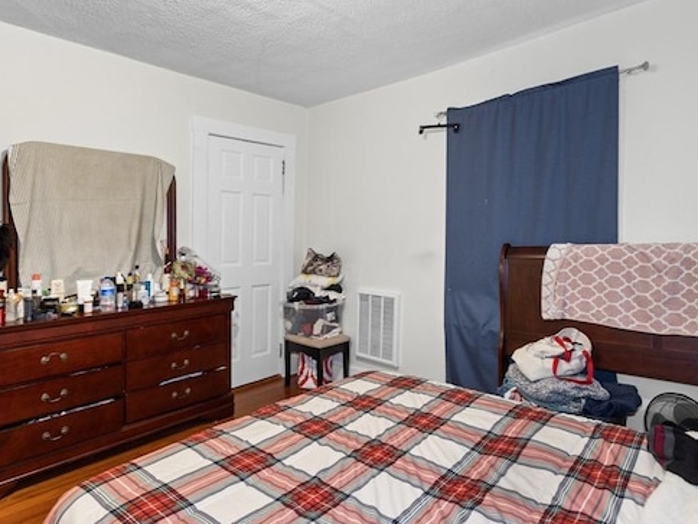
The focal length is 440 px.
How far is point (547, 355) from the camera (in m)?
2.15
